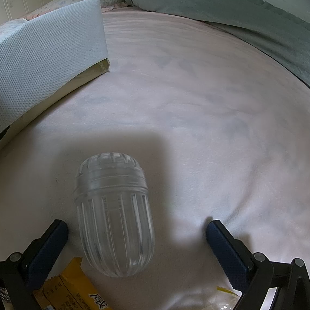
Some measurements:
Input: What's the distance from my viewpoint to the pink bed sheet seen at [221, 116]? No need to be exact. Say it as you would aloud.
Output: one hundred fifty-eight millimetres
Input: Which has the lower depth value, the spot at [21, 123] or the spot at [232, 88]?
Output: the spot at [21, 123]
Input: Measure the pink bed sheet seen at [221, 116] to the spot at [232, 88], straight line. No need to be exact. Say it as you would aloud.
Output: sixty-two millimetres
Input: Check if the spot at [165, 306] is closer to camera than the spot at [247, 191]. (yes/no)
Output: yes
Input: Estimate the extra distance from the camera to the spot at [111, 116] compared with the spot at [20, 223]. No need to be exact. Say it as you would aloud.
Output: fifty-eight millimetres
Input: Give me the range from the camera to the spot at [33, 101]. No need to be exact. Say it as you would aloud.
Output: one hundred thirteen millimetres
